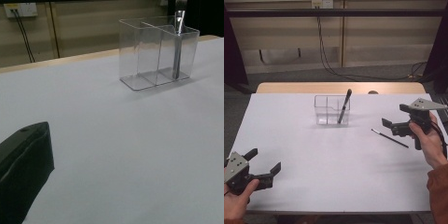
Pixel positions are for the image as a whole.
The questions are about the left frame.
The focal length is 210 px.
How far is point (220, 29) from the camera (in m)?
1.263
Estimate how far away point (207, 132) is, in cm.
26.5
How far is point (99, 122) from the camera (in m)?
0.275
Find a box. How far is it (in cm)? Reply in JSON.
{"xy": [156, 58], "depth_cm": 33.0}
